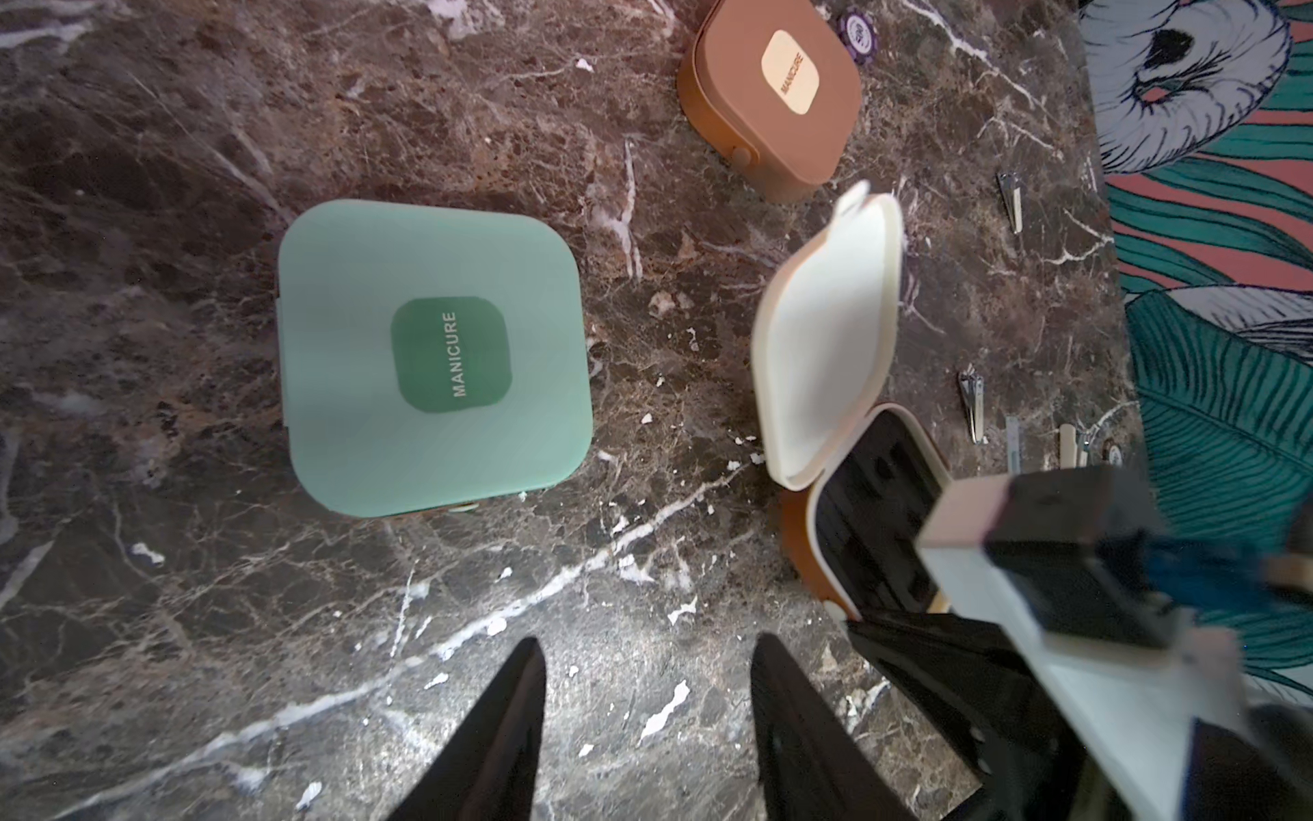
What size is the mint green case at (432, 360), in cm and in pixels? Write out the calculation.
Actual size ≈ 10.5 cm
Opposite edges: (418, 206), (446, 504)
Apparent size = √((446 - 418)² + (504 - 206)²) = 299 px
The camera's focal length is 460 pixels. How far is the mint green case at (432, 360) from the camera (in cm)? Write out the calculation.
Depth = focal length × actual size / apparent size = 460 × 10.5 / 299 = 16.2 cm
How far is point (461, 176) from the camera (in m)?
0.207
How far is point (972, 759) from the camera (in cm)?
18.4
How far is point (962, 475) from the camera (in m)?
0.358
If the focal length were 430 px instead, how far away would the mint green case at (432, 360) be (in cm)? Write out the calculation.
Depth = focal length × actual size / apparent size = 430 × 10.5 / 299 = 15.1 cm
